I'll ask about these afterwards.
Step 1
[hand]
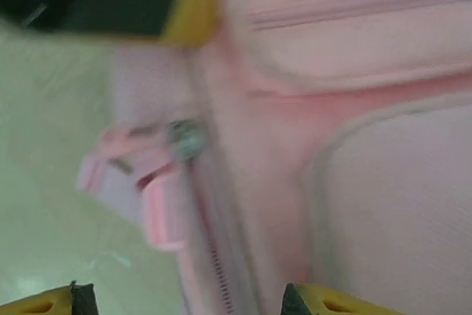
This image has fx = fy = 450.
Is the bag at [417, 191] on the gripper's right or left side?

right

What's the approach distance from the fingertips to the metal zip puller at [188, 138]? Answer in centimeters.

10.5 cm

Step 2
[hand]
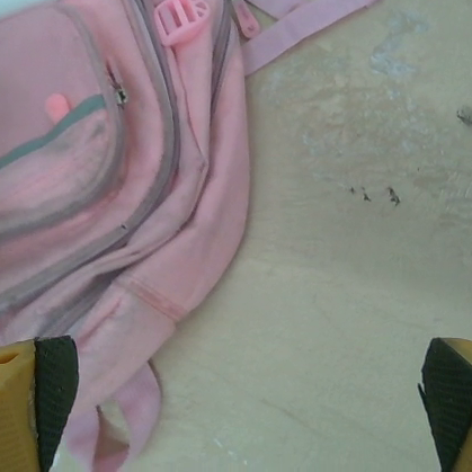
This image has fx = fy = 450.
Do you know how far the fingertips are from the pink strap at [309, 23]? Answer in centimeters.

29.4 cm

